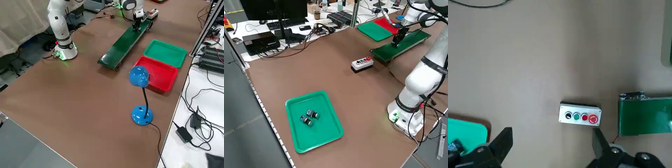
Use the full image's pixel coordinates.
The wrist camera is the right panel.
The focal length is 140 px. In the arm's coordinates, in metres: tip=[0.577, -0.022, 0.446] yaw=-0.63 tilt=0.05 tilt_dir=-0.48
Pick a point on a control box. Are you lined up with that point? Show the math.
Control box: pixel (580, 113)
Where the gripper would land: (555, 85)
Offset right in the image ≈ 0.100 m
Offset up in the image ≈ -0.109 m
Image right, in the arm's axes = (cos(yaw), sin(yaw)) = (cos(-0.63), sin(-0.63)) = (0.808, -0.589)
Image up, in the arm's axes = (-sin(yaw), cos(yaw)) = (0.589, 0.808)
Move = offset right * image right + offset up * image up = 0.100 * (0.808, -0.589) + (-0.109) * (0.589, 0.808) = (0.017, -0.147) m
Target = tip + move = (0.577, -0.022) + (0.017, -0.147) = (0.594, -0.169) m
Length of the move = sqrt(0.017^2 + (-0.147)^2) = 0.148 m
Lined up (within 0.02 m)? 0.148 >= 0.02, so no
